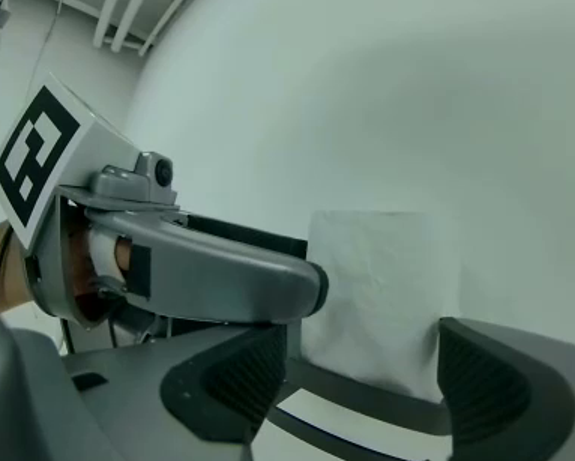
Input: how far apart the surface at (x=419, y=158) and the surface at (x=358, y=23)
[centimeters] Round it. Leave out the unit.
Output: 23
Input: Tell me how far into the scene the surface at (x=173, y=51) sits, measured from the camera. [centimeters] Round it. Leave out the unit.
Output: 89
Input: Is the surface at (x=209, y=53) more in the foreground than the surface at (x=413, y=165)? Yes or no?
Output: no
Input: Depth ordering question: the surface at (x=269, y=51) in front of the surface at (x=419, y=158) relative to the camera? Yes or no?
Output: no
Input: Identify whichever of the surface at (x=358, y=23) and the surface at (x=391, y=191) lies farther from the camera.
Output: surface at (x=358, y=23)
Input: In three-dimensional space, how far apart are the surface at (x=209, y=53) and the surface at (x=269, y=51), in centimeters? Round it. Leave out the unit.
Output: 34
Input: Distance between the surface at (x=173, y=51) and the surface at (x=391, y=191) please
[centimeters] Round it. Leave out the unit.
Output: 125
